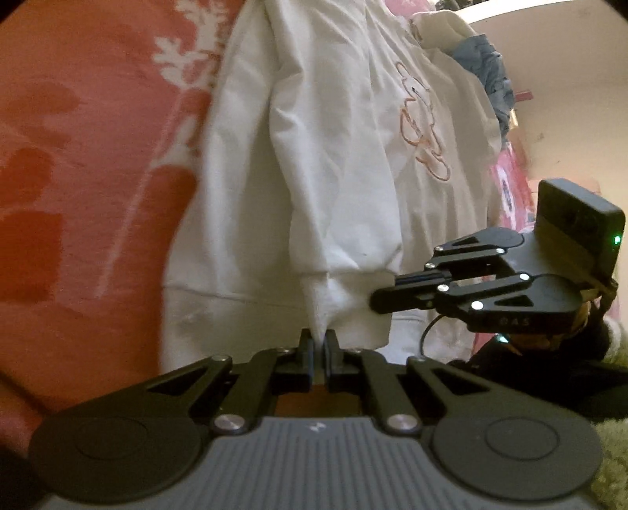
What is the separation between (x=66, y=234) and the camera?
99mm

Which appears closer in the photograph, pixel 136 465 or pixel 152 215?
pixel 136 465

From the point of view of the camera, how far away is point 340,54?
0.606 ft

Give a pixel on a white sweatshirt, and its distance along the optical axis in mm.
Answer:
(322, 165), 162 mm

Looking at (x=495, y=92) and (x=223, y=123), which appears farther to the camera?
(x=495, y=92)

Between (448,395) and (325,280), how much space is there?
0.091 meters

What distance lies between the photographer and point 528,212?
1.126 meters

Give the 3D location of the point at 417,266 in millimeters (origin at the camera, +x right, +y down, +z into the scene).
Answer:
(114, 4, 306)

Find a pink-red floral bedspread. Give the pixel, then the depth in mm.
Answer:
[79, 176], 102 mm

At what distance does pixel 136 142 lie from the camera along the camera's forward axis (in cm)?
12.3

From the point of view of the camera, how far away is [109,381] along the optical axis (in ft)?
0.356

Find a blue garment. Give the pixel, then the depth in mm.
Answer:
[490, 74], 414 mm

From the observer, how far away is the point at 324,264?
14.5 cm

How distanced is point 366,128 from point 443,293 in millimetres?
126

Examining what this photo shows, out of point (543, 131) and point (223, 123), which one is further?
point (543, 131)

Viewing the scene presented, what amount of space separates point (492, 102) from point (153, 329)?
668 millimetres

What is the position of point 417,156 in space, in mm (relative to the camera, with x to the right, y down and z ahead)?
(125, -129, 317)

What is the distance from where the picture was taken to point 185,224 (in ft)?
0.464

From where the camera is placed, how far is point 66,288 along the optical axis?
0.098m

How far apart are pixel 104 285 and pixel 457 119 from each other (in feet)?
1.814
